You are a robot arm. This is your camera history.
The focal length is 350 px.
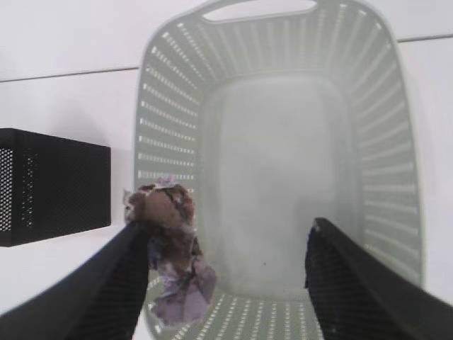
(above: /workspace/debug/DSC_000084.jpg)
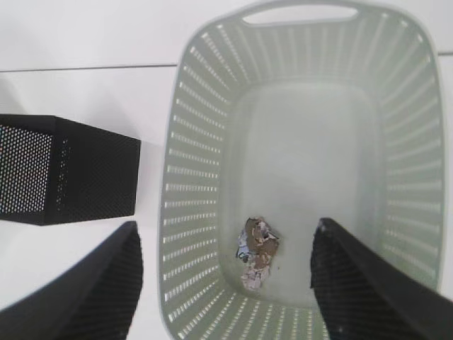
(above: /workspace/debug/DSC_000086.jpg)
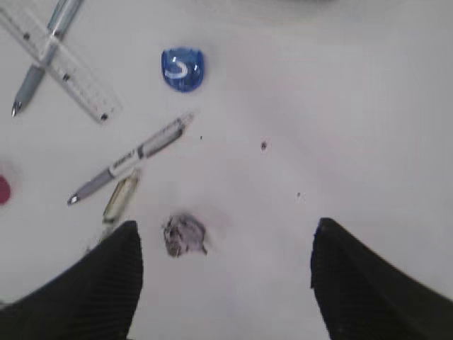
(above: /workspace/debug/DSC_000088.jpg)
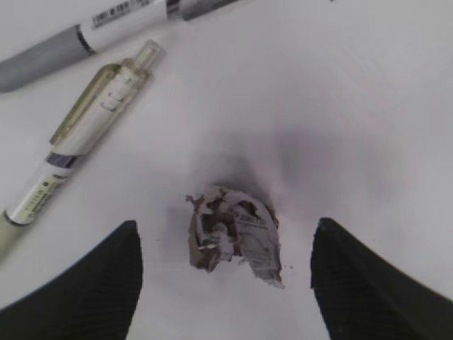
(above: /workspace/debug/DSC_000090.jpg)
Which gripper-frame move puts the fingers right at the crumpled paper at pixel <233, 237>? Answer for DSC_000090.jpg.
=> Along the gripper's own axes, the crumpled paper at pixel <233, 237> is offset from the fingertips by 0.004 m right, 0.013 m down and 0.013 m forward.
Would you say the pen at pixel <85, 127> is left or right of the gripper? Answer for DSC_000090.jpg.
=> Compared with the jaws, the pen at pixel <85, 127> is off to the left.
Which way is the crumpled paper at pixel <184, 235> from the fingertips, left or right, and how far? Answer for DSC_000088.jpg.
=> The left/right gap between the gripper fingers and the crumpled paper at pixel <184, 235> measures 0.034 m left.
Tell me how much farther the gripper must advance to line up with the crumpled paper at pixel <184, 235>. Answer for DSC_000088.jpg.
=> Measured along the approach axis, the fingertips are short of the crumpled paper at pixel <184, 235> by 0.158 m.
